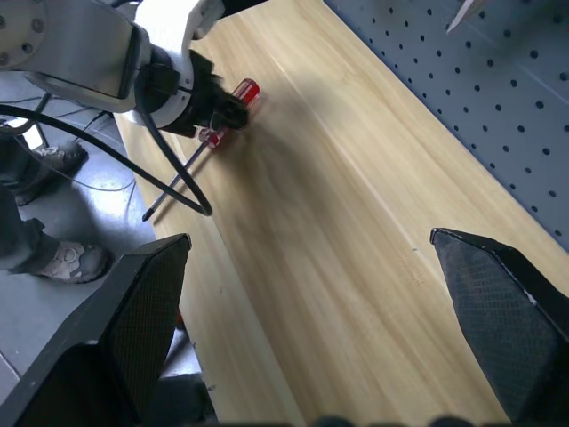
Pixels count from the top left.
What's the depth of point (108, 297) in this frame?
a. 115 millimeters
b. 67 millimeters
b

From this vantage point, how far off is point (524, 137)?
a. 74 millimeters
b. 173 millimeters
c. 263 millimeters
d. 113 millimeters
c

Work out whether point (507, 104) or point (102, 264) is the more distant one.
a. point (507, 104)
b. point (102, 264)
b

